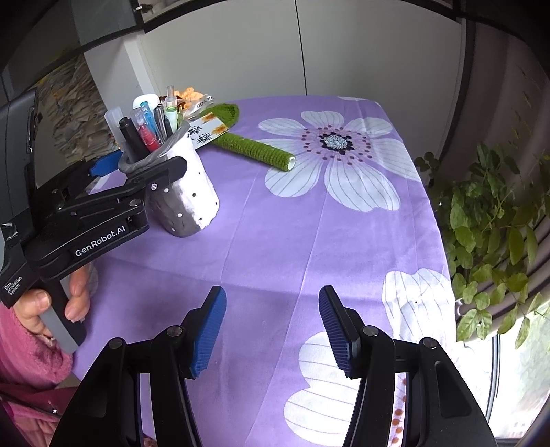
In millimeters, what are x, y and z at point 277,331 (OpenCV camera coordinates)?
(3, 71, 145)

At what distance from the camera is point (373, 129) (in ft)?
0.92

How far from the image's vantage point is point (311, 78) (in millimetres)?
506

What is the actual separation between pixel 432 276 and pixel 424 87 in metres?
0.67

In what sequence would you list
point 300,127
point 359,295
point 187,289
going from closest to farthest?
point 359,295, point 187,289, point 300,127

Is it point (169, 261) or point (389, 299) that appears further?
point (169, 261)

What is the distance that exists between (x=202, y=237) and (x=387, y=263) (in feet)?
0.57

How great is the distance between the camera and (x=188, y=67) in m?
0.49

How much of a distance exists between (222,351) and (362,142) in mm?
306

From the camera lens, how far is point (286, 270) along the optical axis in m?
0.17

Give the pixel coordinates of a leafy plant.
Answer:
[491, 220]

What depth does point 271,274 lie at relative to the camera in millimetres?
172

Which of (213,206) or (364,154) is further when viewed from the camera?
(364,154)

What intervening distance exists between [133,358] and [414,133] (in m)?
0.87

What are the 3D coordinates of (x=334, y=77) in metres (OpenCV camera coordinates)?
(0.185, -0.475, 0.488)

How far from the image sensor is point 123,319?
16.2 centimetres

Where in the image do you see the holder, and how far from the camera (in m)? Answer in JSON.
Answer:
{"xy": [186, 202], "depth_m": 0.181}

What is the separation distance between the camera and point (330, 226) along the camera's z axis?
192 millimetres

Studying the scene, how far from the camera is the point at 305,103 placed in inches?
14.31
